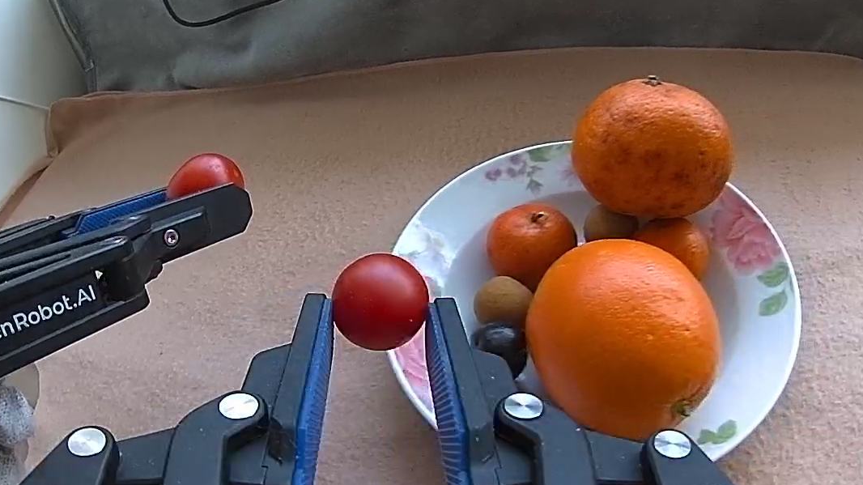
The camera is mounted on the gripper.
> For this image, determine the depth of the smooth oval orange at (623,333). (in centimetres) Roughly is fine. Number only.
13
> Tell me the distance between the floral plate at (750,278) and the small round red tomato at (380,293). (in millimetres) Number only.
167
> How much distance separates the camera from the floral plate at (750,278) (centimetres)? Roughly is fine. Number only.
17
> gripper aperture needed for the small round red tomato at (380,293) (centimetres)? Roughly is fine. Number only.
2
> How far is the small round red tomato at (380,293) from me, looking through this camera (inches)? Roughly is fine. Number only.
5
